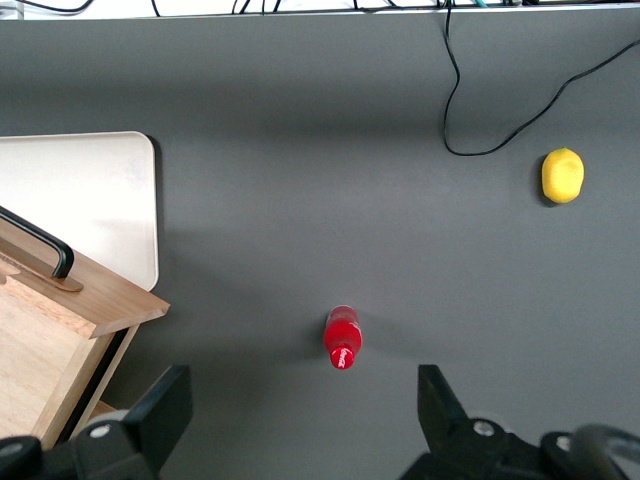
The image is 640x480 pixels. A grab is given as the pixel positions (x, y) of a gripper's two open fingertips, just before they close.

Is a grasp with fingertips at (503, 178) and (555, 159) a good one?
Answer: No

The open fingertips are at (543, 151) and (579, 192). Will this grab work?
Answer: Yes

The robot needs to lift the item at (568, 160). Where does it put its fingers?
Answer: [[548, 149], [559, 206]]

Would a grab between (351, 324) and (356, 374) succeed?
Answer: Yes

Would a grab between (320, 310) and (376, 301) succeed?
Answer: No

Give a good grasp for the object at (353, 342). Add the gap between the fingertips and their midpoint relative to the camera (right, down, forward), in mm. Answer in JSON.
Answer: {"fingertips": [[315, 348], [370, 342]], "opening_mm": 68, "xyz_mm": [22, 128, 466]}

